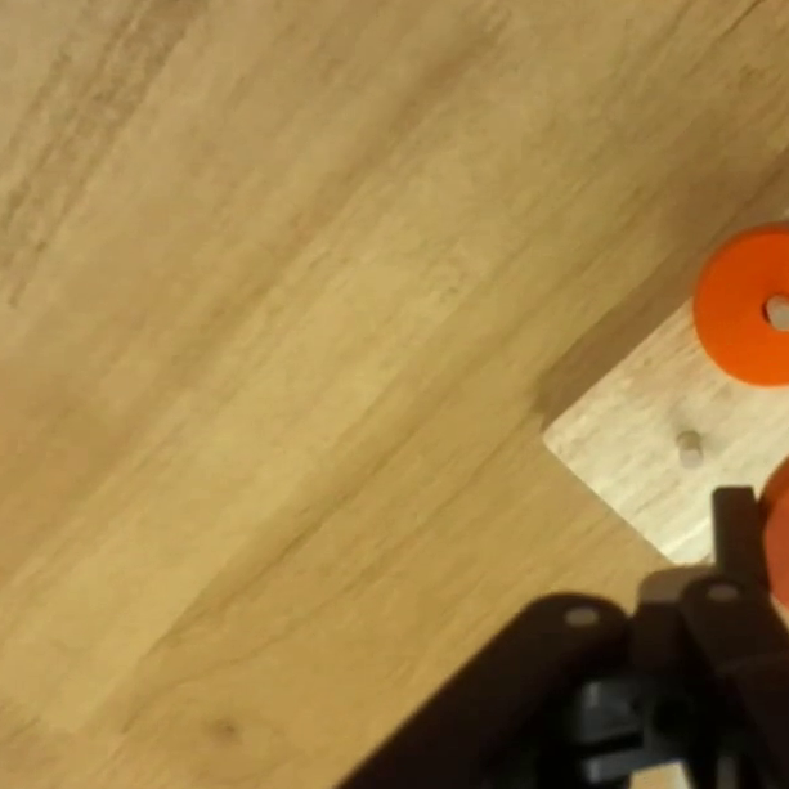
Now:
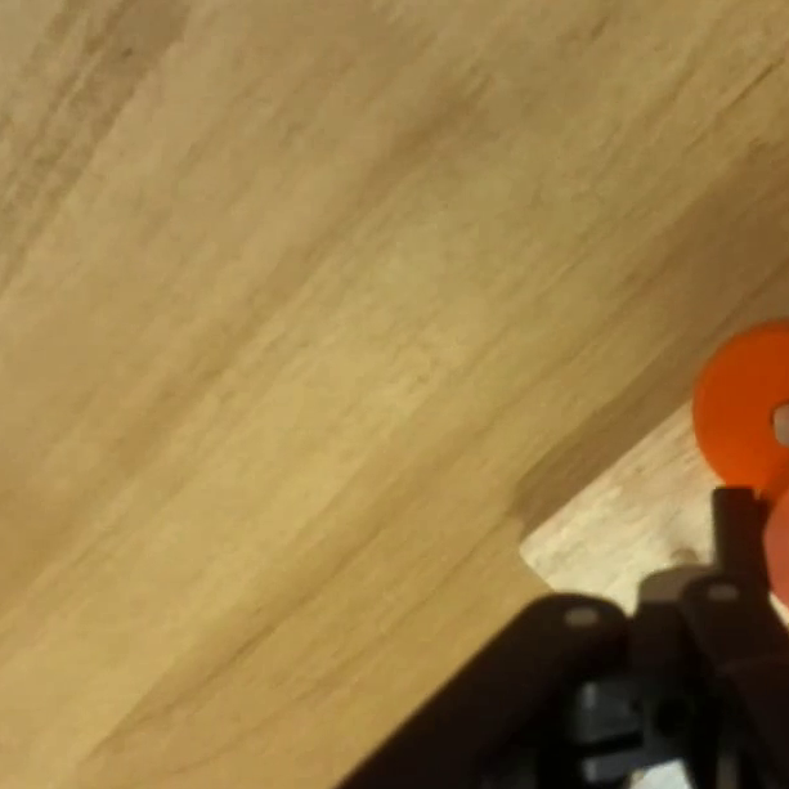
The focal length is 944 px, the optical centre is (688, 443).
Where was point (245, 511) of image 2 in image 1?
[291, 418]
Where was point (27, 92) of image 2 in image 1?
[85, 33]
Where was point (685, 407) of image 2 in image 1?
[686, 305]
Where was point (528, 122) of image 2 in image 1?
[544, 53]
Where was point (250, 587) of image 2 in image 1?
[297, 488]
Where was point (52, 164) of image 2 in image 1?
[109, 100]
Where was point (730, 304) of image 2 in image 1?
[726, 214]
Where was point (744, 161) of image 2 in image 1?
[736, 85]
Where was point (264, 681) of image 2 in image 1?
[311, 575]
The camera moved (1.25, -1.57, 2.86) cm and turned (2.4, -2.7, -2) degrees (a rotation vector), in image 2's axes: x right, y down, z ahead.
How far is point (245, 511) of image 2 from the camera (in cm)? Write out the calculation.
In image 1: (291, 418)
Lens distortion: small
Corrected for the turn = (291, 418) rotated by (-2.4, 2.7, 2) degrees = (343, 445)
Parallax in x = 343 − 245 = 98 px
Pixels from centre = 343 − 688 = -345 px
Depth = (focal length × move right − pixels from centre × move ahead) / parallax = (944 × 1.25 − (-345) × 2.86) / 98 = (1180 − (-986.7)) / 98 = 2166.7 / 98 = 22.1 cm
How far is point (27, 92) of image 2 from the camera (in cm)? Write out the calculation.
In image 1: (85, 33)
Lens distortion: small
Corrected for the turn = (85, 33) rotated by (-2.4, 2.7, 2) degrees = (169, 71)
Parallax in x = 169 − 27 = 142 px
Pixels from centre = 169 − 688 = -519 px
Depth = (focal length × move right − pixels from centre × move ahead) / parallax = (944 × 1.25 − (-519) × 2.86) / 142 = (1180 − (-1484.34)) / 142 = 2664.34 / 142 = 18.8 cm
